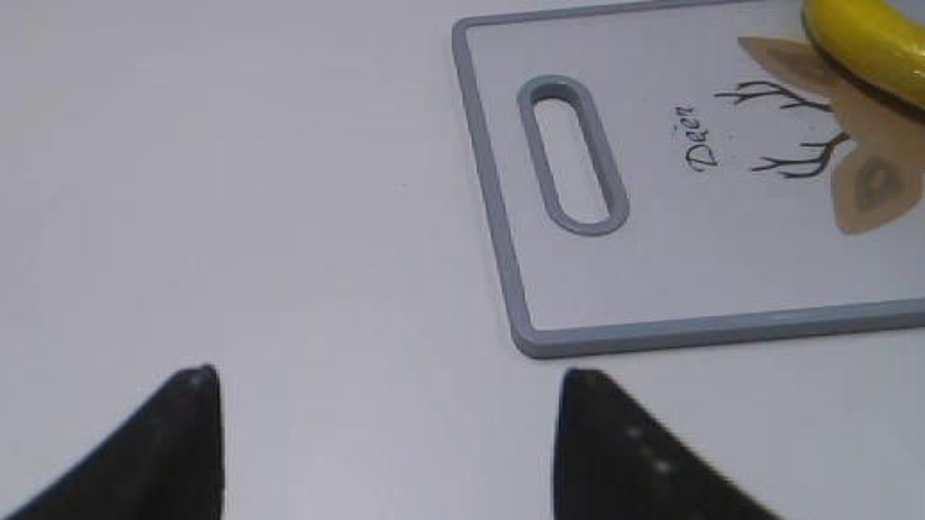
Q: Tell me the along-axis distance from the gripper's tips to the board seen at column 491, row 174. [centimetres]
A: roughly 31.7 cm
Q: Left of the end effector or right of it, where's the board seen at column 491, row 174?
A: right
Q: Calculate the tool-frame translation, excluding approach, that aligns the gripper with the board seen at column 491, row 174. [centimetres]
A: 5.7 cm right, then 6.9 cm down
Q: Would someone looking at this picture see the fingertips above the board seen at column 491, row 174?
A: no
